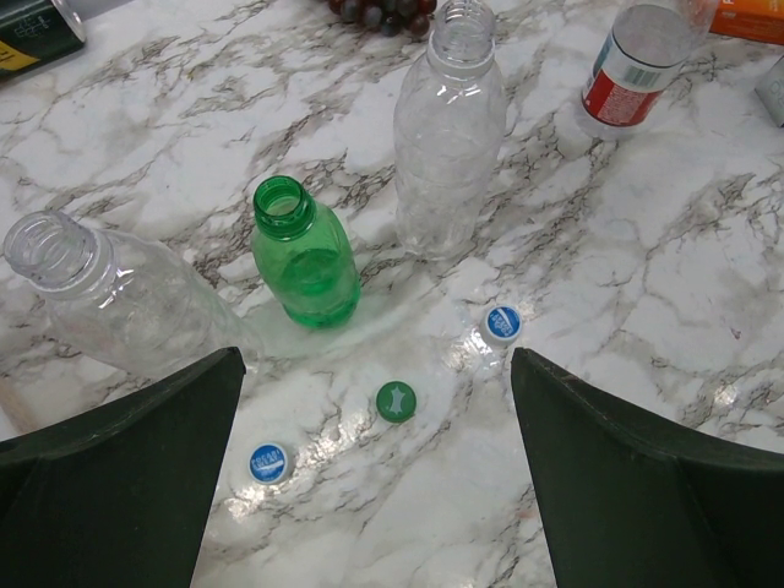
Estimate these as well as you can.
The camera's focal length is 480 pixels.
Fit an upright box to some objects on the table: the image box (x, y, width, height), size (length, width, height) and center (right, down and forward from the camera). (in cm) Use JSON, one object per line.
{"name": "green plastic bottle", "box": [251, 176, 109, 152], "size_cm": [5.2, 4.2, 15.6], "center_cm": [-5.0, -1.2, 31.1]}

